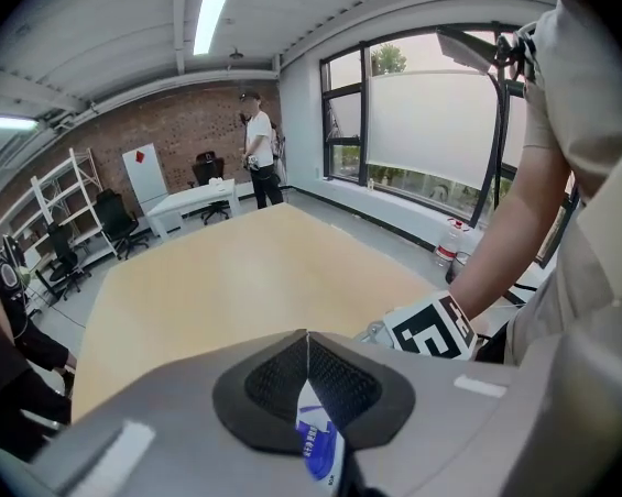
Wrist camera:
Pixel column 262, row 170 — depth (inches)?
Seen from the camera, pixel column 262, row 170 lies at a depth of 76.3 inches.

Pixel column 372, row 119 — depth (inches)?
Seen from the camera, pixel column 372, row 119 lies at a depth of 80.9 inches.

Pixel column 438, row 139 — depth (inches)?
Seen from the camera, pixel column 438, row 139 lies at a depth of 59.0 inches.

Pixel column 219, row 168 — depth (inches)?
Seen from the camera, pixel column 219, row 168 lies at a depth of 93.8 inches.

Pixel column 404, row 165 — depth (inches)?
Seen from the camera, pixel column 404, row 165 lies at a depth of 79.4 inches.

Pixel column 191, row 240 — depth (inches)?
Seen from the camera, pixel column 191, row 240 lies at a depth of 25.7 inches.

